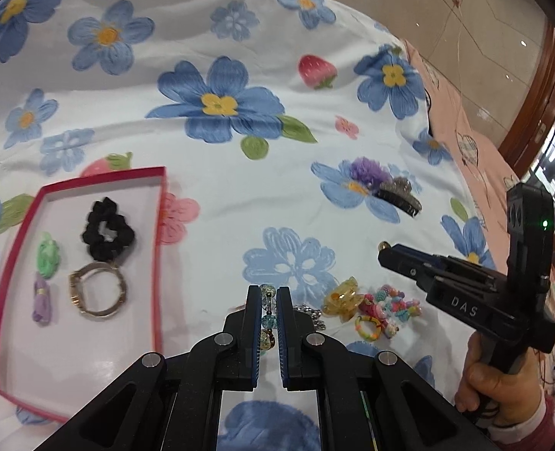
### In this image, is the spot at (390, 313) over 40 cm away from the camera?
no

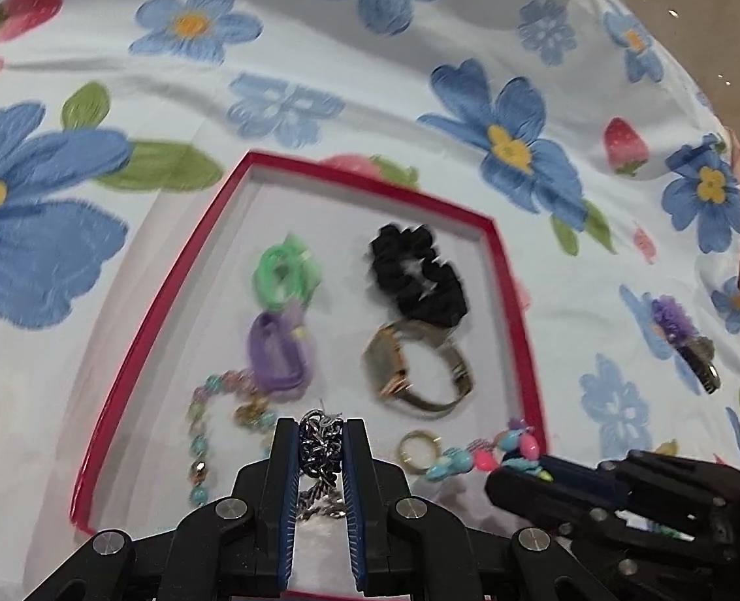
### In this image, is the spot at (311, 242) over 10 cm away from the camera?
yes

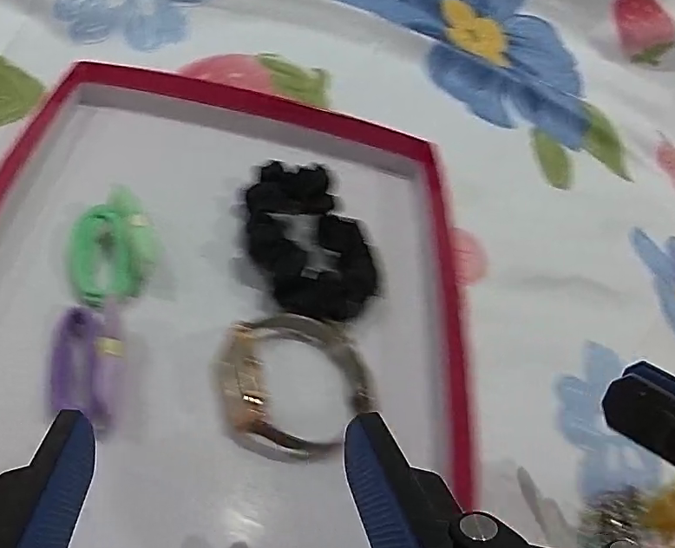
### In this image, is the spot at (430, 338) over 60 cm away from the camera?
no

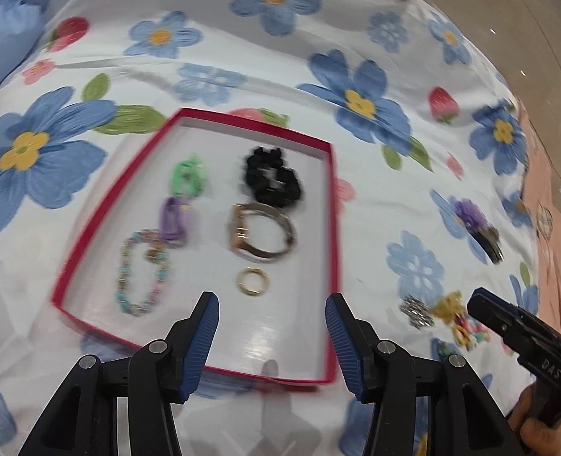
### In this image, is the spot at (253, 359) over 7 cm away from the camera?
yes

